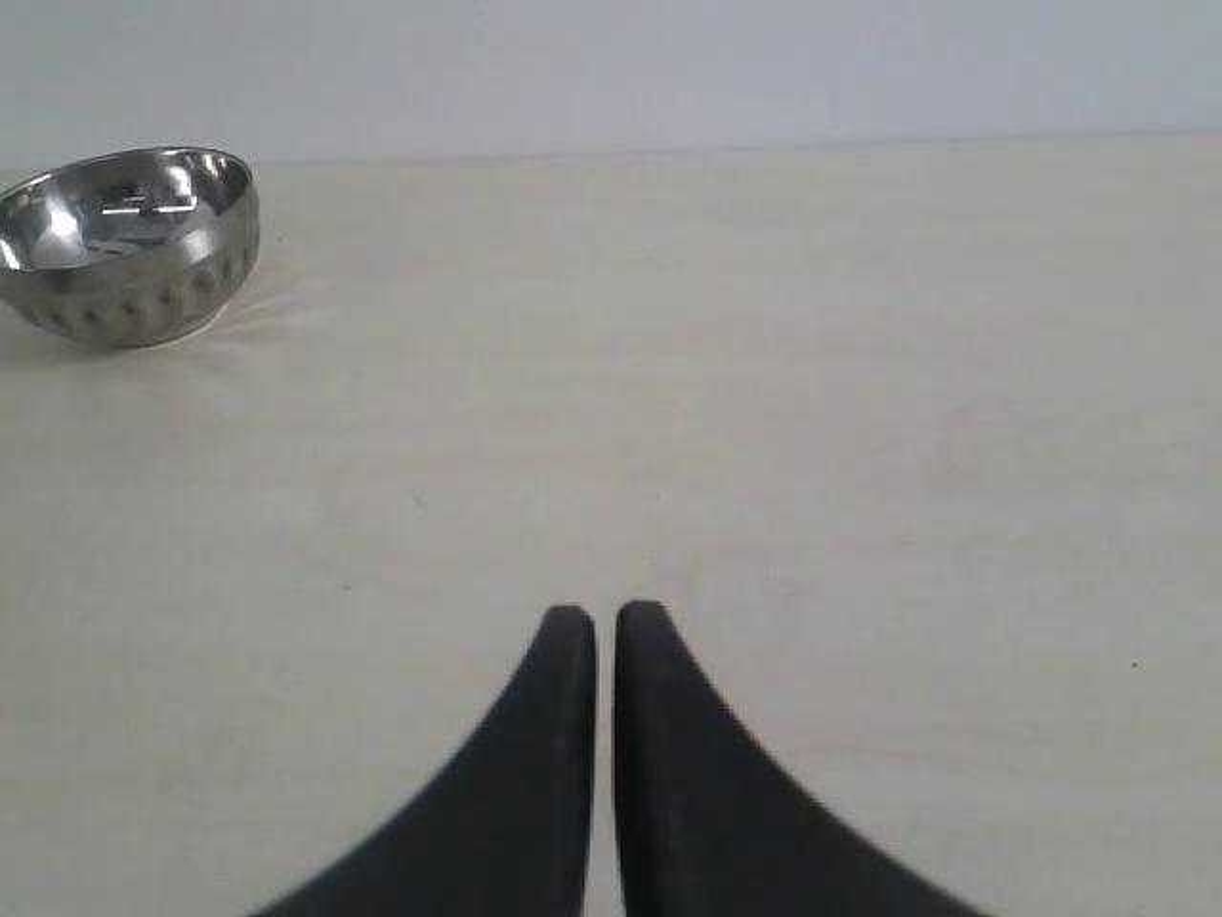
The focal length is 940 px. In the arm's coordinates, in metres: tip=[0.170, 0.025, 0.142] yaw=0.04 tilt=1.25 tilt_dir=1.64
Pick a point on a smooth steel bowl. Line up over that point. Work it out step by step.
Smooth steel bowl: pixel (96, 281)
Spot straight below the gripper: below the image
Error right in the image ≈ -0.232 m
Error up in the image ≈ 0.296 m
Image right, in the arm's axes = (cos(yaw), sin(yaw)) = (cos(0.04), sin(0.04)) = (0.999, 0.040)
Image up, in the arm's axes = (-sin(yaw), cos(yaw)) = (-0.040, 0.999)
Move = error right × image right + error up × image up = -0.232 × (0.999, 0.040) + 0.296 × (-0.040, 0.999) = (-0.244, 0.286) m
Target = tip + move = (0.170, 0.025) + (-0.244, 0.286) = (-0.074, 0.311) m
Length of the move = √((-0.244)² + 0.286²) = 0.376 m
Lined up before moving (within 0.02 m)? 0.376 ≥ 0.02, so no
